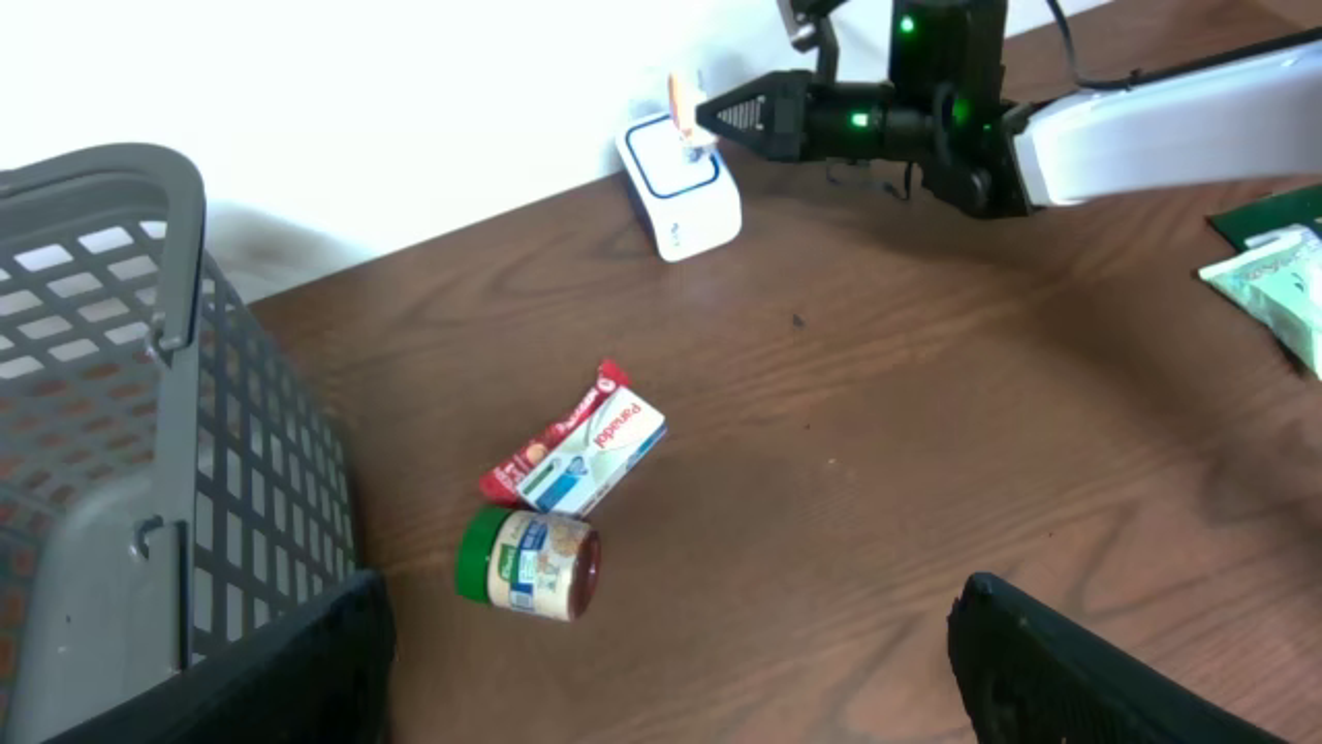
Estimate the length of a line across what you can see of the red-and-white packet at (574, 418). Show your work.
Real size ≈ 15.3 cm
Edges: (489, 500), (622, 373)
Apparent size = √((622 - 489)² + (500 - 373)²) = 184 px
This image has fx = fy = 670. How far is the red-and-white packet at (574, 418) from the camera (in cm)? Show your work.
Distance from the camera = focal length × real size / apparent size = 670 × 15.3 / 184 = 55.7 cm
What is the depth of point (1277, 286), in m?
0.57
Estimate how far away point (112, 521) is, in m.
0.53
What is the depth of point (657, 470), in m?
0.55
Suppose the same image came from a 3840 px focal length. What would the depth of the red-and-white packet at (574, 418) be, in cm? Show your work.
Distance from the camera = focal length × real size / apparent size = 3840 × 15.3 / 184 = 319.3 cm
